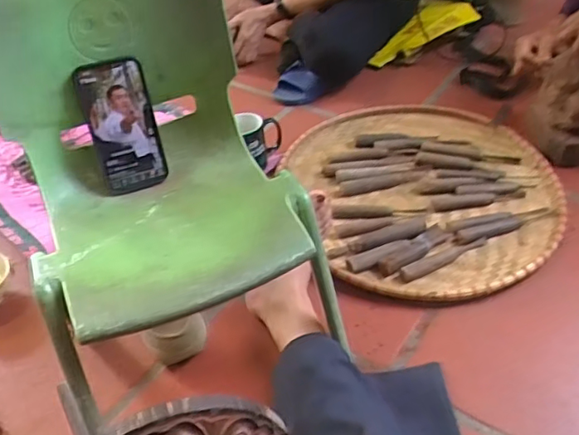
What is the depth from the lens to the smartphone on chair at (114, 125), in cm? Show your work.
Edge pixels: (103, 61), (139, 190)
Physical size across the line of sight ~ 16.6 cm
Size in the image = sqrt((139 - 103)**2 + (190 - 61)**2) = 134 px
Focal length ~ 590 px
Distance = focal length * physical size / size in the image = 590 * 16.6 / 134 = 73.1 cm
